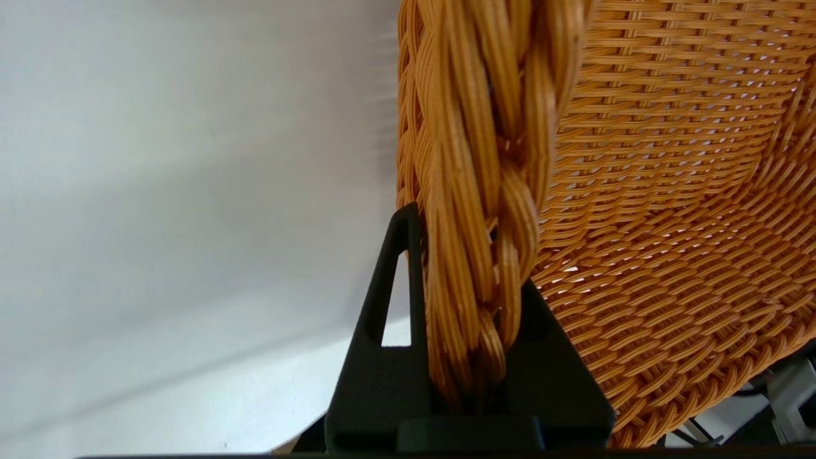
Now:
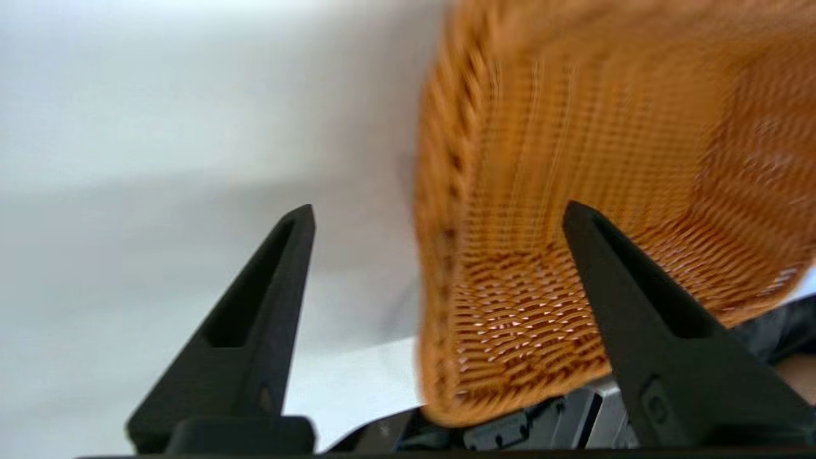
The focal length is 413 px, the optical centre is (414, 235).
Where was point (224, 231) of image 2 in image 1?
[62, 203]
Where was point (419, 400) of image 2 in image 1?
hidden
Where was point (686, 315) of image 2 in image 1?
on the gripper
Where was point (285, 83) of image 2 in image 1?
out of view
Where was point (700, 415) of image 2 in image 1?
on the gripper
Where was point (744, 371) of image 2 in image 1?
on the gripper
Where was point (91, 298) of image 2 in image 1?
out of view
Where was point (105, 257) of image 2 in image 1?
out of view
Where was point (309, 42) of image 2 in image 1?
out of view
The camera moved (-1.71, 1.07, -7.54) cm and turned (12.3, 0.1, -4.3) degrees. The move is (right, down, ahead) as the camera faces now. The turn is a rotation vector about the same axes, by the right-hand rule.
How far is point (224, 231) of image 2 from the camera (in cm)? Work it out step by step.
Match in image 1: (62, 203)
Lens distortion: small
Without the rotation = (62, 203) rotated by (-12.3, -0.1, 4.3) degrees = (61, 265)
Parallax in x = 61 - 224 = -163 px
Pixels from centre = 61 - 414 = -353 px
Depth = (focal length * move right - pixels from centre * move ahead) / parallax = (413 * (-1.71) - (-353) * (-7.54)) / (-163) = (-706.23 - 2661.62) / (-163) = -3367.85 / (-163) = 20.7 cm
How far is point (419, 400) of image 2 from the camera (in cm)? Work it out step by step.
Match in image 1: hidden, so can't triangulate
Depth: about 32.0 cm
